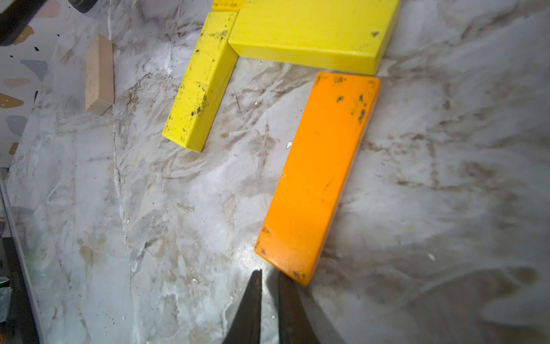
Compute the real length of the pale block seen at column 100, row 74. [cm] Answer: 9 cm
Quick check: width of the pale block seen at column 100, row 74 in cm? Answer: 3 cm
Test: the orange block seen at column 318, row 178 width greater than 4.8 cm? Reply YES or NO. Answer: NO
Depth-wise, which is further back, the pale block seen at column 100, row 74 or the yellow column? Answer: the pale block
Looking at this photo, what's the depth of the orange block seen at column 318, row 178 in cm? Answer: 8 cm
